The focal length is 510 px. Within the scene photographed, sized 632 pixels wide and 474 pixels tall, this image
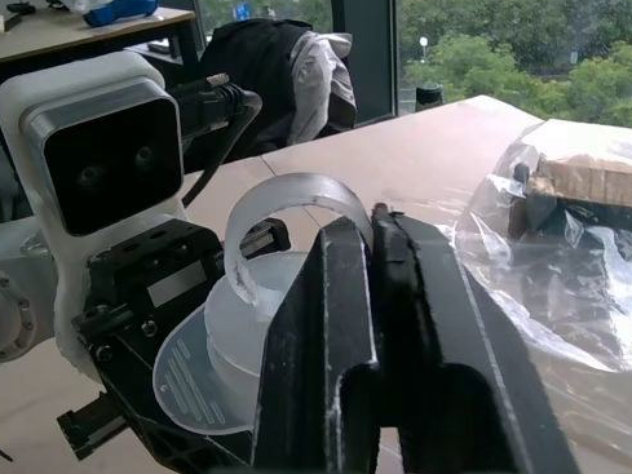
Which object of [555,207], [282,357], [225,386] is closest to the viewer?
[282,357]

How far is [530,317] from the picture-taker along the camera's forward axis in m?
0.339

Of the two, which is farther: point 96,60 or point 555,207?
point 555,207

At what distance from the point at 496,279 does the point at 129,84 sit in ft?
0.973

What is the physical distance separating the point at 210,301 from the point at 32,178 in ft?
0.246

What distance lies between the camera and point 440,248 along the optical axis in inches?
3.10

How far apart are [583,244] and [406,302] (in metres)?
0.338

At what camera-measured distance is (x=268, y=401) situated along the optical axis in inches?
2.46

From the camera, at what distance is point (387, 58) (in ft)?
3.408

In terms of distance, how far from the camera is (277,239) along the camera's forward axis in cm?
20.9

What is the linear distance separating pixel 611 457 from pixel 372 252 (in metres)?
0.278

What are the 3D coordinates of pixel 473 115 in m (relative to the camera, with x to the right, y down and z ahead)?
(0.217, -0.166, 0.700)

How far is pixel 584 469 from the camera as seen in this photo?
284 millimetres

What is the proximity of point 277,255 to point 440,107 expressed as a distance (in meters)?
0.674

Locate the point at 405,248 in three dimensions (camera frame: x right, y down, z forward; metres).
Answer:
(0.014, 0.002, 0.079)

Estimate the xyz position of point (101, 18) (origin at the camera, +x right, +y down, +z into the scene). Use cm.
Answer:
(-53.4, -54.4, 124.8)

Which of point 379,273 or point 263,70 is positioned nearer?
point 379,273

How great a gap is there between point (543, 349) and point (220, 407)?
256mm

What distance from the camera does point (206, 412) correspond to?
0.126 m

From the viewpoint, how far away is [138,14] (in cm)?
127.7

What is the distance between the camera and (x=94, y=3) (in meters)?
1.263

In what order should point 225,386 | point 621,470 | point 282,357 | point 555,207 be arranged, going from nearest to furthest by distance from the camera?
point 282,357 → point 225,386 → point 621,470 → point 555,207

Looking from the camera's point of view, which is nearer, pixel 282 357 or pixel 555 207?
pixel 282 357
